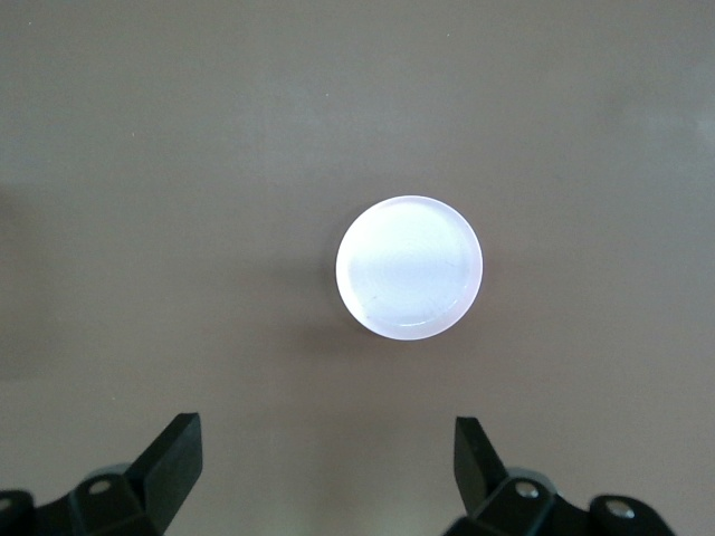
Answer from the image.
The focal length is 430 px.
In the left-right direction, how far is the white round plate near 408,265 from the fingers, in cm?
7.6 centimeters to the right or so.
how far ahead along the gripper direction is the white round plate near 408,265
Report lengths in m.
0.395 meters more.
